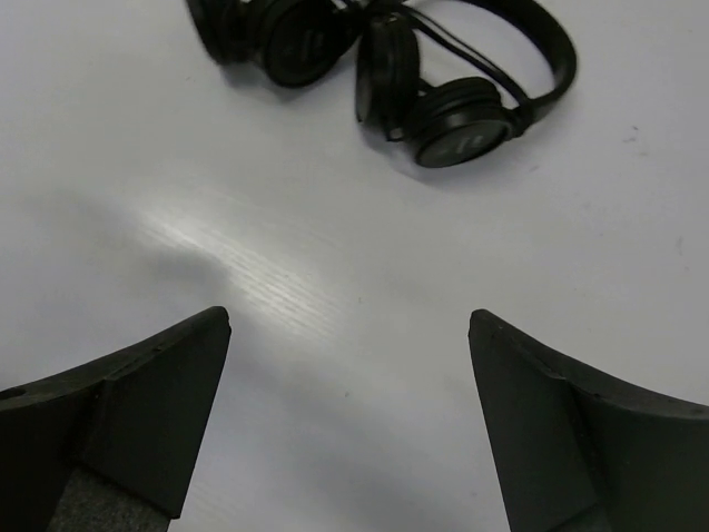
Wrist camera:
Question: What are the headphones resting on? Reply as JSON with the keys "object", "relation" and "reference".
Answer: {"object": "headphones", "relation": "on", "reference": "white surface"}

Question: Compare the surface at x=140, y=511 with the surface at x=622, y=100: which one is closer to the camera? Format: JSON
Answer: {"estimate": "surface at x=140, y=511"}

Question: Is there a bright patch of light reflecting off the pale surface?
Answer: Yes, there is a bright patch of reflected light on it.

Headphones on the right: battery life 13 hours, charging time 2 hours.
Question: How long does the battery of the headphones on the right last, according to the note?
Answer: 13 hours

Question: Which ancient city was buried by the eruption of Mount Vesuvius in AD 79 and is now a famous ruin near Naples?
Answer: The ancient city was Pompeii.

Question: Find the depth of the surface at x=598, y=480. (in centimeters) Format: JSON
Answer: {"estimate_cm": 6.7}

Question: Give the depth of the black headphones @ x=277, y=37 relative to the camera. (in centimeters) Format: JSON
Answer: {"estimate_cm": 27.6}

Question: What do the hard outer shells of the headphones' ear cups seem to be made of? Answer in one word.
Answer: Plastic

